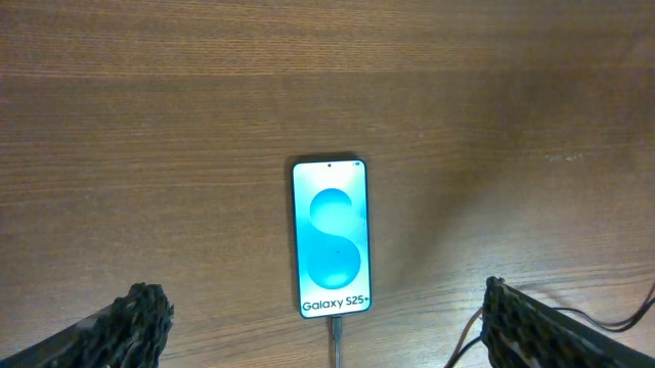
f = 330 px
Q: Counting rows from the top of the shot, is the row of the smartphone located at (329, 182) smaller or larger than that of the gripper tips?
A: smaller
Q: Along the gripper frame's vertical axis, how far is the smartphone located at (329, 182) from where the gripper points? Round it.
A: down 7 cm
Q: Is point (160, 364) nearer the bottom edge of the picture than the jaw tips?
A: yes
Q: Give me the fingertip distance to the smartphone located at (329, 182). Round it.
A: ~23 cm
